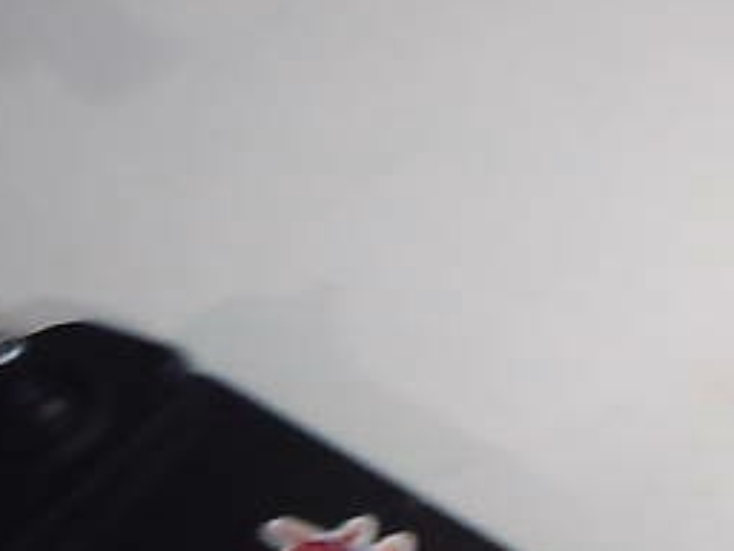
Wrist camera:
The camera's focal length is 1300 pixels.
> closer to camera: the spot at pixel x=308, y=274 or the spot at pixel x=233, y=437?
spot at pixel x=233, y=437
> For this image, determine the depth of the spot at pixel x=391, y=210. In millimetres, please.
359
> How far from the camera would you say the spot at pixel x=526, y=27 is (millimetres)?
395
